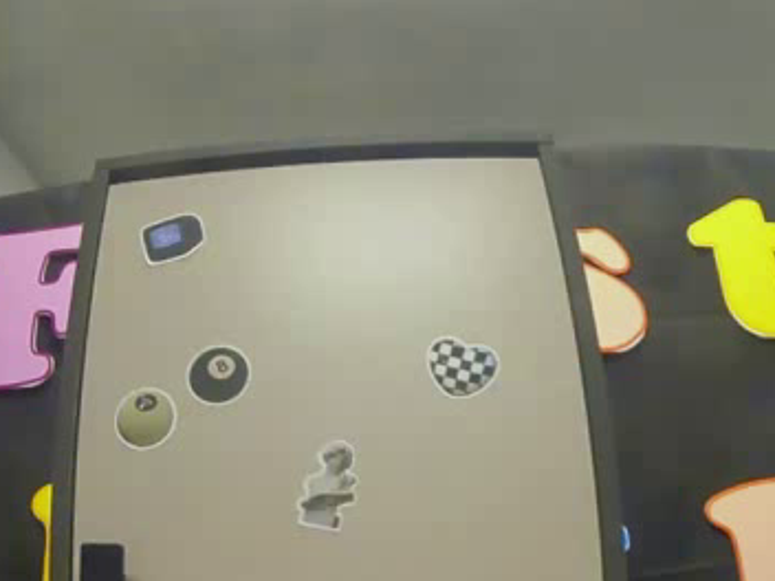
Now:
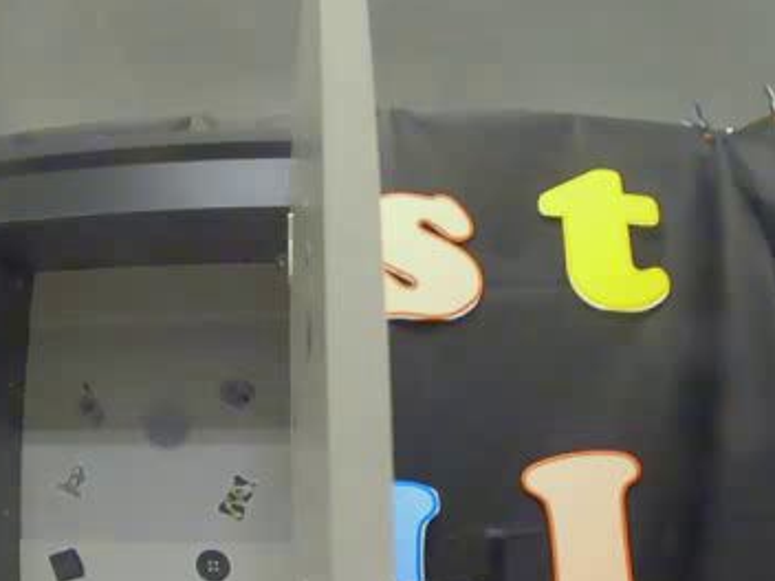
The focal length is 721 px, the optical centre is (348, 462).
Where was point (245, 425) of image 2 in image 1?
hidden
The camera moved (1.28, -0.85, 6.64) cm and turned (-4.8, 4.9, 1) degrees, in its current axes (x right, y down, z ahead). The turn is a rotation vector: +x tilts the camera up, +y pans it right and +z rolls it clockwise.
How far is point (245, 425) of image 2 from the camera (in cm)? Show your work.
In image 1: hidden, so can't triangulate
Depth by eye ≈ 80.9 cm
